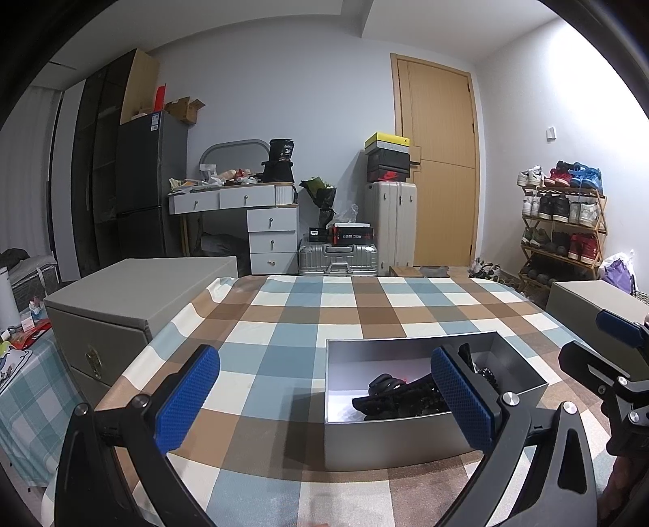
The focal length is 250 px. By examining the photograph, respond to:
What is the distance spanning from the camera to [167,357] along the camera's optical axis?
0.268 m

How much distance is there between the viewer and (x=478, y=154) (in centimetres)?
192.9

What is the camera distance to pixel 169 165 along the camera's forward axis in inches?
60.65

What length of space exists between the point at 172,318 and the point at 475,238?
2603mm

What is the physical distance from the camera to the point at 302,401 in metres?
0.222

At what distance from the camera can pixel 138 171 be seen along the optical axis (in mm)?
1387

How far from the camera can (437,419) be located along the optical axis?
0.126 m

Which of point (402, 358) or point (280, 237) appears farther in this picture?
point (280, 237)

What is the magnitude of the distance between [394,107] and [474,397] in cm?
240.3

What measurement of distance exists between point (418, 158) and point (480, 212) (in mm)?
846

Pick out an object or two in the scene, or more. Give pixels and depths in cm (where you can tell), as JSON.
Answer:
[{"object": "checked tablecloth", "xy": [308, 316], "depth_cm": 39.9}, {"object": "grey storage box", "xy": [134, 300], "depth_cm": 32.6}, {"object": "shoe rack", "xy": [564, 227]}, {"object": "silver open box", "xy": [390, 446], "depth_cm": 13.4}]

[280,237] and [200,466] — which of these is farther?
[280,237]

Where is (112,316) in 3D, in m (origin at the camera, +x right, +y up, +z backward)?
(-0.322, -0.059, -0.273)

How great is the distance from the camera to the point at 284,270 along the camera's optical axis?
1.748 metres

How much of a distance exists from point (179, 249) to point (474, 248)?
107.98 inches

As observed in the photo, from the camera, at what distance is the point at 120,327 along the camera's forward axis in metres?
0.271

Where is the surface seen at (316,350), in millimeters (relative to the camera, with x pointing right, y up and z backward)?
(-11, -93, -309)

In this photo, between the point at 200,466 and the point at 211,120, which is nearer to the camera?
the point at 200,466
